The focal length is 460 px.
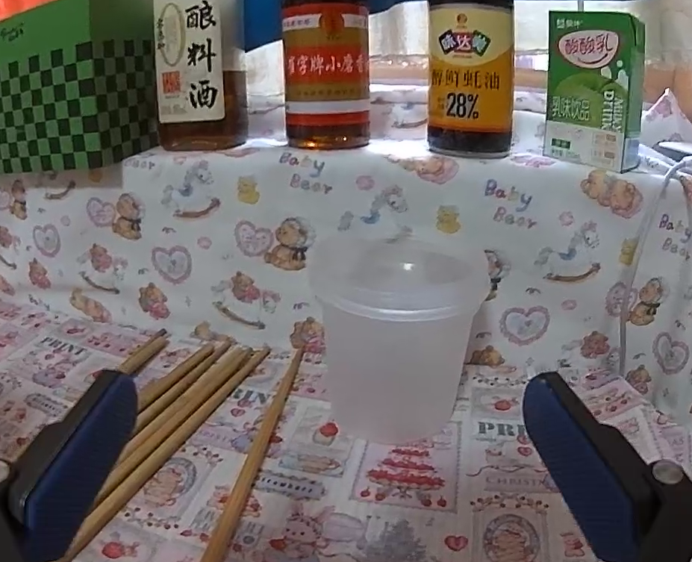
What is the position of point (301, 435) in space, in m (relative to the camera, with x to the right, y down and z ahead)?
(-0.026, 0.091, 0.257)

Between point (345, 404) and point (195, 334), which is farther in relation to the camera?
point (195, 334)

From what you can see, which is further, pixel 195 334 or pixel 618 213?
pixel 195 334

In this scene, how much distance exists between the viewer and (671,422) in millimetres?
226

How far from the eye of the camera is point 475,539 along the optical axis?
18.4 cm

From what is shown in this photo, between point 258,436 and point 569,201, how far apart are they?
0.777 ft

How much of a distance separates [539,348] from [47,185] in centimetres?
41.2

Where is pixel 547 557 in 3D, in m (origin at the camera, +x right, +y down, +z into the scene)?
(0.093, 0.130, 0.169)

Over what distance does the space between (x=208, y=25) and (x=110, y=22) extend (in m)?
0.074

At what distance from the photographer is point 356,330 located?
0.219 meters

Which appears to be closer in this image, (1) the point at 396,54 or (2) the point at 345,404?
(2) the point at 345,404

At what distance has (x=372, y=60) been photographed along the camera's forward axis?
319 millimetres

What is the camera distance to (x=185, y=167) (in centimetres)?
29.8

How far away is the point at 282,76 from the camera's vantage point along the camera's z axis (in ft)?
1.070

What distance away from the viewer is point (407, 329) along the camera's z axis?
210 mm

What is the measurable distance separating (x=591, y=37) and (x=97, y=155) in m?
0.352

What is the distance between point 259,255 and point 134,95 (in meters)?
0.160

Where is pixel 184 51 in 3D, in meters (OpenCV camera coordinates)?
(-0.119, -0.166, 0.289)

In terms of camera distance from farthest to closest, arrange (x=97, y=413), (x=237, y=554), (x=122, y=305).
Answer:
(x=122, y=305) > (x=237, y=554) > (x=97, y=413)

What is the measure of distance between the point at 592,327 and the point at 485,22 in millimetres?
220

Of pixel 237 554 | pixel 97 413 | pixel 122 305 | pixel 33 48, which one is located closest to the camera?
pixel 97 413

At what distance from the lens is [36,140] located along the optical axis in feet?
0.929

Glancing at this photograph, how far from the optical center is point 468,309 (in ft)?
0.702
